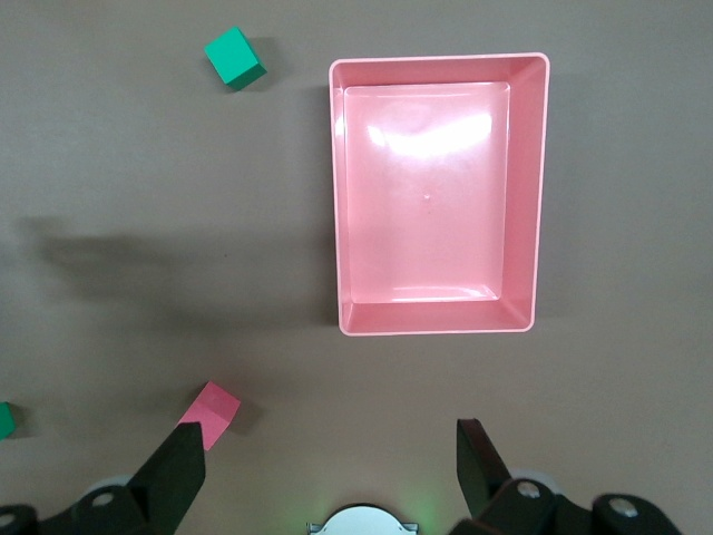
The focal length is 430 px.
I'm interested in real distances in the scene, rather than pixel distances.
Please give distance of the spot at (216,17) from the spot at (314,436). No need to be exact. 62 cm
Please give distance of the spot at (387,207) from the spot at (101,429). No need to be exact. 58 cm
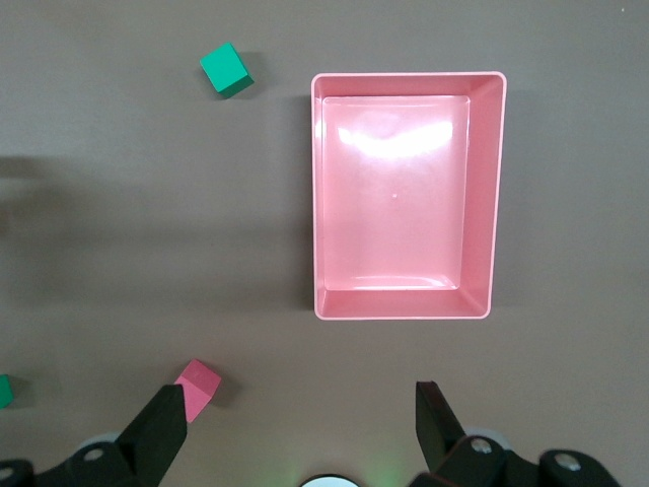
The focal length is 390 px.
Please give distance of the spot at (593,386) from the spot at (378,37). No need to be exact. 67 cm
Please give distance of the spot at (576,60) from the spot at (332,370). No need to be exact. 60 cm
